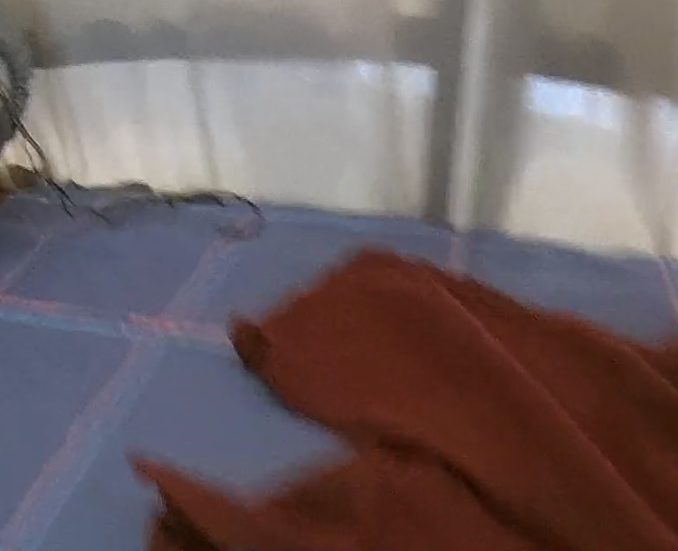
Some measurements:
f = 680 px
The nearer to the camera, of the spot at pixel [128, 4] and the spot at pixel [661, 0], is the spot at pixel [661, 0].
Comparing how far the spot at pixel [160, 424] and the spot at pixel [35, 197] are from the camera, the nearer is the spot at pixel [160, 424].
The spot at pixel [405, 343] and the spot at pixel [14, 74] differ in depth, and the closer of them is the spot at pixel [405, 343].
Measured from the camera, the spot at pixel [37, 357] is 35 cm away.
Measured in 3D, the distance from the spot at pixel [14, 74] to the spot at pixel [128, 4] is 10 cm.
